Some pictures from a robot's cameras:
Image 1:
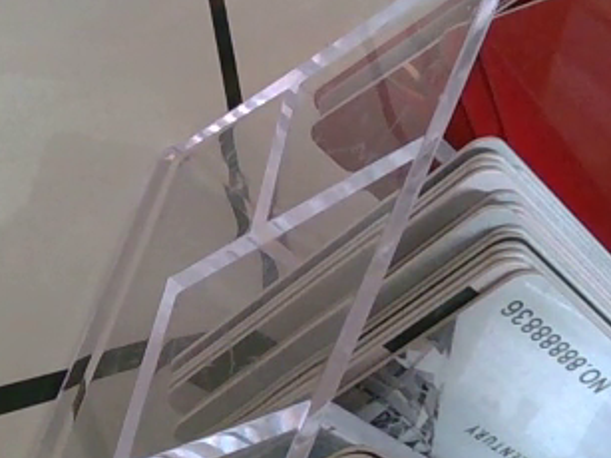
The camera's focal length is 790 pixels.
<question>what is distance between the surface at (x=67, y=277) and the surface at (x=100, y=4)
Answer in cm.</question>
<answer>4.6</answer>
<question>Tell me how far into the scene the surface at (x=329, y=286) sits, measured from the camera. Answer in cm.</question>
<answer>9.2</answer>
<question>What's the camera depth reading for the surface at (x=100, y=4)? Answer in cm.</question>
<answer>13.1</answer>
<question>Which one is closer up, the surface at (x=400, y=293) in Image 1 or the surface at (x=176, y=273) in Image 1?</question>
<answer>surface at (x=400, y=293) in Image 1</answer>
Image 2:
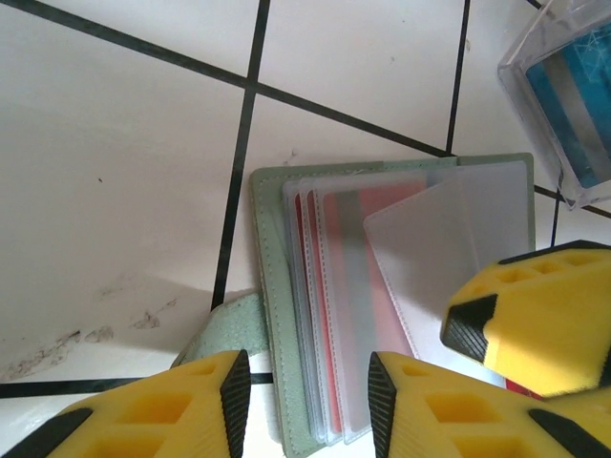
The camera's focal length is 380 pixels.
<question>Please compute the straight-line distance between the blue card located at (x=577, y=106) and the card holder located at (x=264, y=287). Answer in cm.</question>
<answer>18.5</answer>
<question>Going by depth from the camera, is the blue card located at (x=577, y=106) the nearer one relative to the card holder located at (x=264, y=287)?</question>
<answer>no</answer>
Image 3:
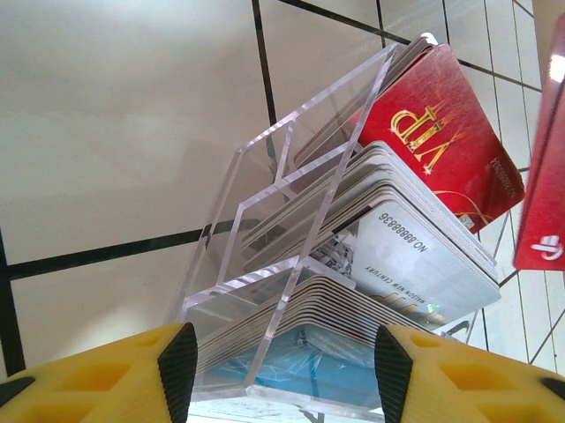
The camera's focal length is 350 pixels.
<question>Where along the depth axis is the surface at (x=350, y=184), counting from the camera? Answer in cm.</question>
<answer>9.4</answer>
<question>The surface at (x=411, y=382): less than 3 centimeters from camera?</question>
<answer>no</answer>
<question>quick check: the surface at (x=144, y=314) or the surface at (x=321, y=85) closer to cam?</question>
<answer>surface at (x=144, y=314)</answer>
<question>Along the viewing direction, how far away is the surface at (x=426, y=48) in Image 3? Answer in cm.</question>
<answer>9.6</answer>
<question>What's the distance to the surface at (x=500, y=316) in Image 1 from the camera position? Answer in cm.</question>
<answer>9.0</answer>
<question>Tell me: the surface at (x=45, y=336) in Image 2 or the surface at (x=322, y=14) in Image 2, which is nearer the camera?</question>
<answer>surface at (x=45, y=336) in Image 2</answer>
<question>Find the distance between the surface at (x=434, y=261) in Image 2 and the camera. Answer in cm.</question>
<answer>16.9</answer>
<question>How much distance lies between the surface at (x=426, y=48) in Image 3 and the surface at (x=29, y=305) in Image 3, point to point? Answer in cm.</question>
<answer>12.8</answer>
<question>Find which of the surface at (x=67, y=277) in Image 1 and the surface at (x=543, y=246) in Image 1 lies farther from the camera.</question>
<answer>surface at (x=67, y=277) in Image 1</answer>
